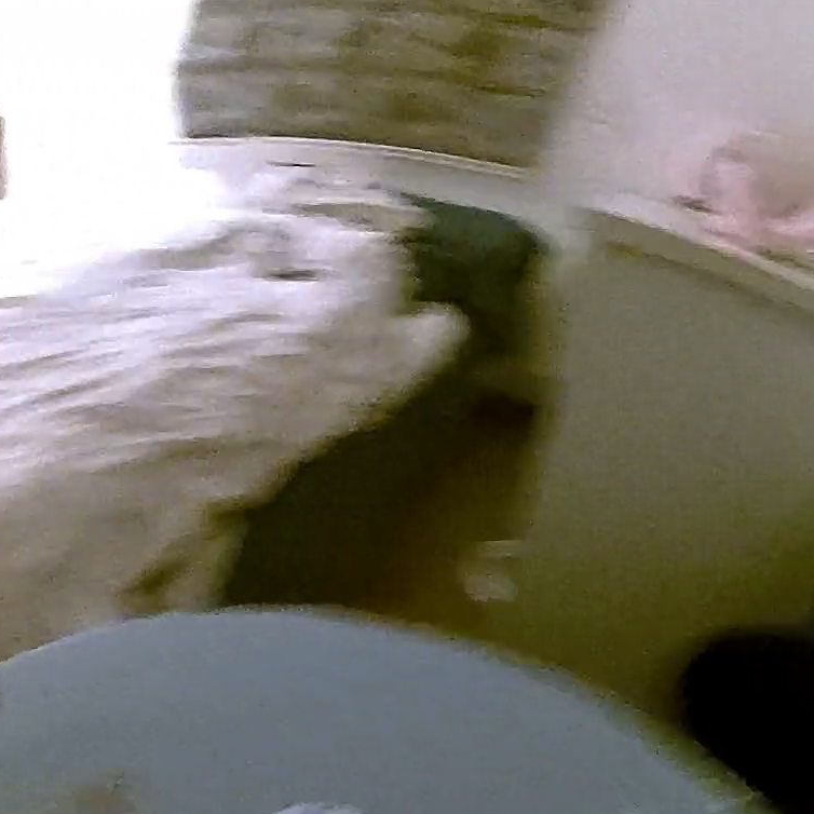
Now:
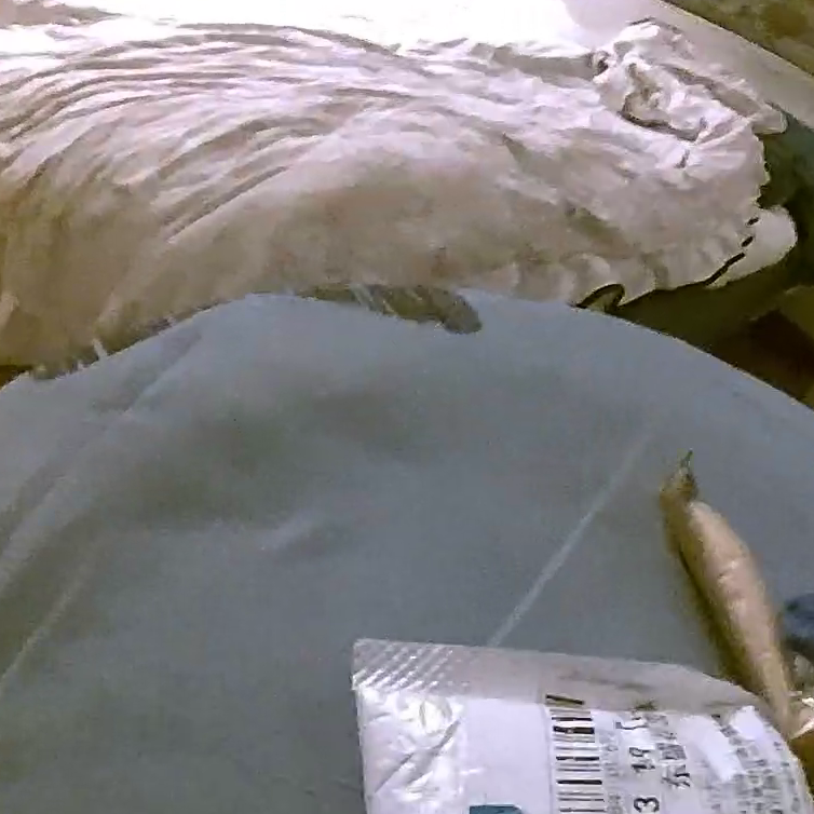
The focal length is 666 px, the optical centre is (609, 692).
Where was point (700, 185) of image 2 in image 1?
[317, 339]
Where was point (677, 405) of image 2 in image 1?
[135, 695]
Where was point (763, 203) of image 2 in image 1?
[412, 311]
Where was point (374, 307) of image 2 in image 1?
out of view
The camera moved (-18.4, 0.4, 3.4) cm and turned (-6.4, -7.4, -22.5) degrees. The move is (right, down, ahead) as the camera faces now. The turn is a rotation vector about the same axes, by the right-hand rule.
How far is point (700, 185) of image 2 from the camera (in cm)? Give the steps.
Match in image 1: (317, 339)
Lens distortion: too large to triangulate
Depth ~ 65.6 cm
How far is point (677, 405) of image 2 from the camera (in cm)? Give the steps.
Match in image 1: (135, 695)
Lens distortion: too large to triangulate
Depth ~ 22.7 cm
